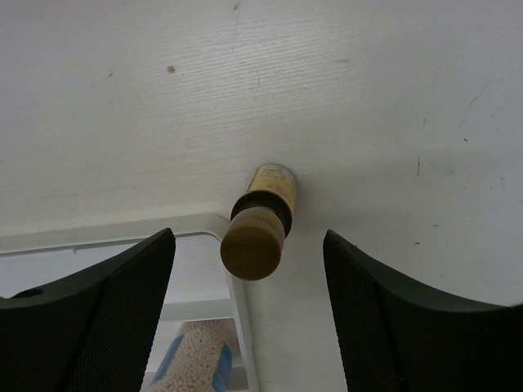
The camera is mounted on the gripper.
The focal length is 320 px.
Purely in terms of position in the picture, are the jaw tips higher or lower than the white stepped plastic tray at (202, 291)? The jaw tips are higher in the picture.
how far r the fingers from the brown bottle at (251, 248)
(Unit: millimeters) The fingertips are 8 millimeters from the brown bottle at (251, 248).
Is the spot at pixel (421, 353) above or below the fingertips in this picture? In the picture, the spot at pixel (421, 353) is below the fingertips.
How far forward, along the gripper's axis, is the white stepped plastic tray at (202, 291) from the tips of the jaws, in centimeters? 4.8 centimeters.
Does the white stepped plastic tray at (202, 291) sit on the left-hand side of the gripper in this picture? Yes.
